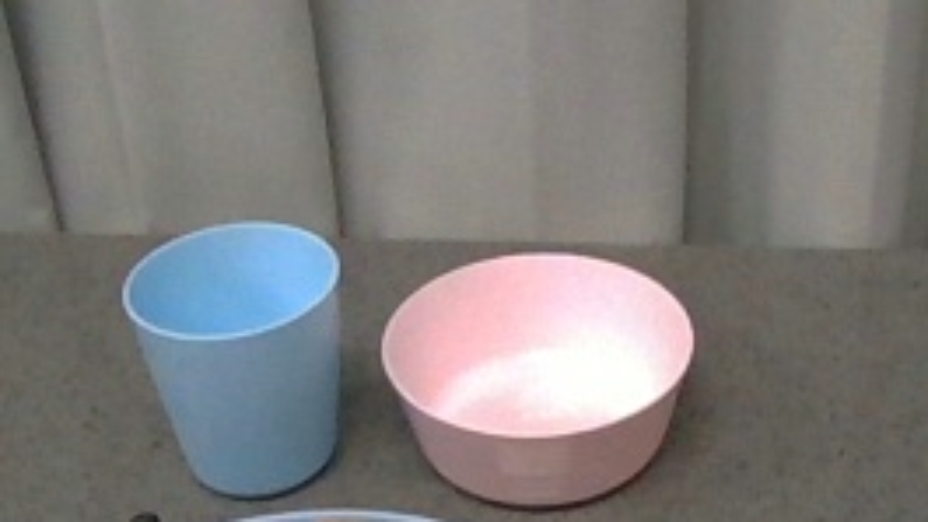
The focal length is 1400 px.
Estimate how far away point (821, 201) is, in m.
0.685
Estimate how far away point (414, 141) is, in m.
0.676
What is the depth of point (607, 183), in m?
0.676
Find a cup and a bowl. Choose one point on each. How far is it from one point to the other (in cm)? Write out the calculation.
Cup: pixel (229, 275), depth ≈ 53.8 cm
Bowl: pixel (541, 362), depth ≈ 58.8 cm
Difference in the image plane ≈ 12.4 cm
Depth difference = 58.8 - 53.8 = 5.0 cm
Total distance = √(difference in the image plane² + depth difference²) = √(12.4² + 5.0²) = 13.4 cm
